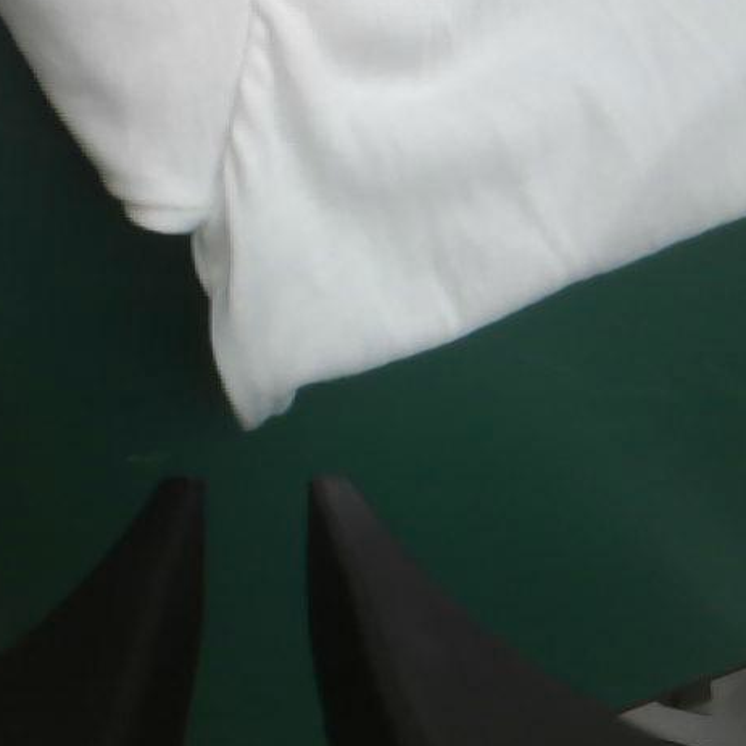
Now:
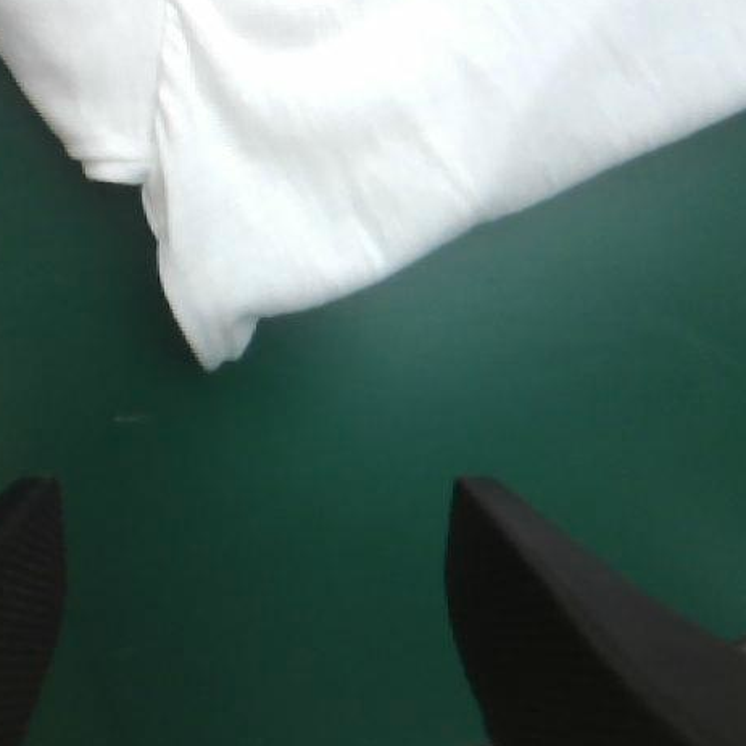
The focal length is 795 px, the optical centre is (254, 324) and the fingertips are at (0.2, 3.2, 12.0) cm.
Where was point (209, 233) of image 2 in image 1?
[276, 300]
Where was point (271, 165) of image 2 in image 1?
[350, 217]
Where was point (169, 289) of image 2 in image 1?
[223, 360]
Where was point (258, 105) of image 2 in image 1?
[347, 150]
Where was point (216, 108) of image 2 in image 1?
[294, 148]
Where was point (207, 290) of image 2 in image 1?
[266, 363]
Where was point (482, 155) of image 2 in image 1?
[589, 216]
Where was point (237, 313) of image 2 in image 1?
[295, 382]
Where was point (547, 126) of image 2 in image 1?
[665, 186]
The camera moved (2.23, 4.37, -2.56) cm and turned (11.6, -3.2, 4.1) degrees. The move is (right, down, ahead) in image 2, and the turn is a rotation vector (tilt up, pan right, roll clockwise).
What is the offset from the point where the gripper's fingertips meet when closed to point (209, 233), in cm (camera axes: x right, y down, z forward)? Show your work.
In image 1: (276, 300)
Lens distortion: small
With the camera's turn undone = (276, 300) rotated by (-11.6, 3.2, -4.1) degrees = (325, 459)
Parallax in y = 459 - 233 = 226 px
Pixels from centre = 459 - 324 = 135 px
Depth = (focal length * move down - pixels from centre * move ahead) / parallax = (795 * 4.37 - 135 * (-2.56)) / 226 = (3474.15 - (-345.6)) / 226 = 3819.75 / 226 = 16.9 cm
Right of the camera = (x - centre x) * depth / focal length = (209 - 254) * 16.9 / 795 = -1.0 cm
Down from the camera = (y - centre y) * depth / focal length = (233 - 324) * 16.9 / 795 = -1.9 cm
Offset = (right, down, depth) - fingertips = (-1.0, -1.9, 16.9) - (0.2, 3.2, 12.0) = (-1.2, -5.1, 4.9) cm
Between the fingers? no
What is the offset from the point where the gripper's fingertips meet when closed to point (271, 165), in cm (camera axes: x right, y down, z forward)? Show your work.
In image 1: (350, 217)
Lens distortion: small
With the camera's turn undone = (350, 217) rotated by (-11.6, 3.2, -4.1) degrees = (392, 370)
Parallax in y = 370 - 165 = 205 px
Pixels from centre = 370 - 324 = 46 px
Depth = (focal length * move down - pixels from centre * move ahead) / parallax = (795 * 4.37 - 46 * (-2.56)) / 205 = (3474.15 - (-117.76)) / 205 = 3591.91 / 205 = 17.5 cm
Right of the camera = (x - centre x) * depth / focal length = (271 - 254) * 17.5 / 795 = 0.4 cm
Down from the camera = (y - centre y) * depth / focal length = (165 - 324) * 17.5 / 795 = -3.5 cm
Offset = (right, down, depth) - fingertips = (0.4, -3.5, 17.5) - (0.2, 3.2, 12.0) = (0.2, -6.7, 5.5) cm
Between the fingers? no
